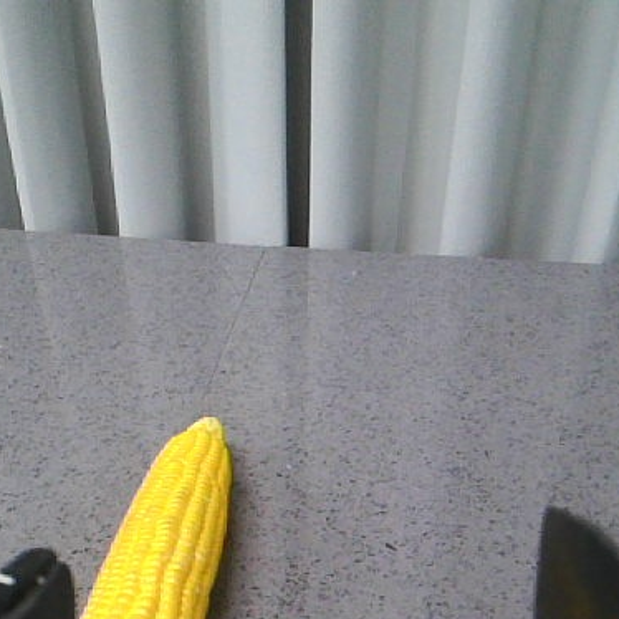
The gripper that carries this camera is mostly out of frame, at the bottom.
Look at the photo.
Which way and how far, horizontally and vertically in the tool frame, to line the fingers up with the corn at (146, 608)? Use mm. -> Go 60mm left and 119mm down.
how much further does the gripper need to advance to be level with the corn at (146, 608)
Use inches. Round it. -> 6in forward.
